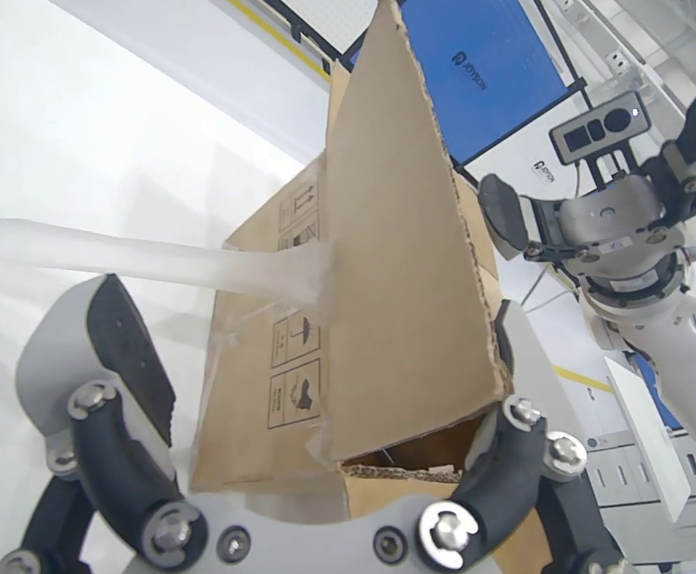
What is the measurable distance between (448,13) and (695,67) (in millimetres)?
4658

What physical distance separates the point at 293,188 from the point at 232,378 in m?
0.161

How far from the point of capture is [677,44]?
4707mm

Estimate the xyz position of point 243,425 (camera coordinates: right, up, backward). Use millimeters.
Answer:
(-71, -94, -247)

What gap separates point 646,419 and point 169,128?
2020 millimetres

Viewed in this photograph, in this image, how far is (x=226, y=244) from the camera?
37.3cm

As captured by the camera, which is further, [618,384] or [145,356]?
[618,384]

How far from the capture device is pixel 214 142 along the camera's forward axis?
442 millimetres

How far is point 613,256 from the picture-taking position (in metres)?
0.260

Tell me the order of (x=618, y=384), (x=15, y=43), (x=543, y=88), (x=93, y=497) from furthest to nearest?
(x=543, y=88)
(x=618, y=384)
(x=15, y=43)
(x=93, y=497)

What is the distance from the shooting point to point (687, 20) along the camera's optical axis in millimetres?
4584

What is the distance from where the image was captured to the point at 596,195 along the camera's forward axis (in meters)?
0.259

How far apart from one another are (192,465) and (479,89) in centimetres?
301.8

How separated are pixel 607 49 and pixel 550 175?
3.096 m

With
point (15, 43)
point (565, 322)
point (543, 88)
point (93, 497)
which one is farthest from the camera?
point (565, 322)

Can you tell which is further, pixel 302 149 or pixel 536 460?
pixel 302 149

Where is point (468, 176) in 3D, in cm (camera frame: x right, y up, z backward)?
(105.6, 97.7, -337.0)

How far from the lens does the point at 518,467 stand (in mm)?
76

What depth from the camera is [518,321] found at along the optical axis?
0.112m

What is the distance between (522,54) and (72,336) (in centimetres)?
308.2

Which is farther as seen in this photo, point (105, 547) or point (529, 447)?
point (105, 547)

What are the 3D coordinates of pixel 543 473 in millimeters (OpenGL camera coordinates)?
(42, -40, -83)

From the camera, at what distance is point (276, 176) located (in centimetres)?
50.5
